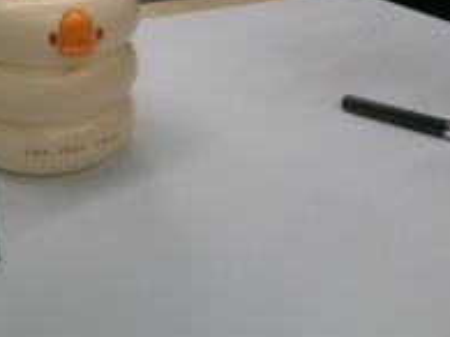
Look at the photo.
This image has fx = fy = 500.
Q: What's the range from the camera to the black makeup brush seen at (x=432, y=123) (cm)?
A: 37 centimeters
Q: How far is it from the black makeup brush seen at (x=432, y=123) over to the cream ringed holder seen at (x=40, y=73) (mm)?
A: 270 millimeters
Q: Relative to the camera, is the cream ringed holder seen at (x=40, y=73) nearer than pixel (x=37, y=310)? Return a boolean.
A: false
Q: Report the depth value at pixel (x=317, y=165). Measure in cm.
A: 32 centimeters
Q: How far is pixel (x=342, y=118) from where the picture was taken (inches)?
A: 15 inches
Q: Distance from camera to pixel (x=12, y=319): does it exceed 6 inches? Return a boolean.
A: true
